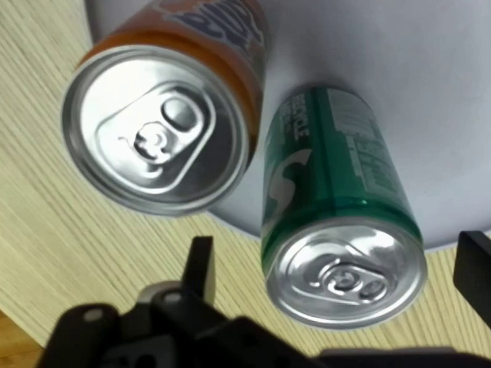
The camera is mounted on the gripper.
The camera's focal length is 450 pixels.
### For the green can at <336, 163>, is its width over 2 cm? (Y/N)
Y

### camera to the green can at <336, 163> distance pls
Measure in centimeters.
about 15.9 cm

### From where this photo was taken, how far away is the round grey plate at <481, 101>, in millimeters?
about 220 mm

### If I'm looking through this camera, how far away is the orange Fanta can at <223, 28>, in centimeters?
about 13.7 cm

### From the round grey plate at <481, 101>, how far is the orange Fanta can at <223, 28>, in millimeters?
about 148 mm

